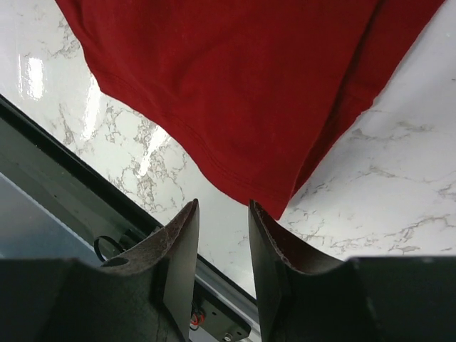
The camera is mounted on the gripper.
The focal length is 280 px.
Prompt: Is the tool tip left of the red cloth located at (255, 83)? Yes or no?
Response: yes

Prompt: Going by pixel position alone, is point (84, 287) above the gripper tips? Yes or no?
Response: no

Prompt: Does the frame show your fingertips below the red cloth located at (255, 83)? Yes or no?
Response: yes

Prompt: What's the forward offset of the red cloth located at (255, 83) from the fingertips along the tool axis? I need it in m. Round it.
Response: 0.06 m

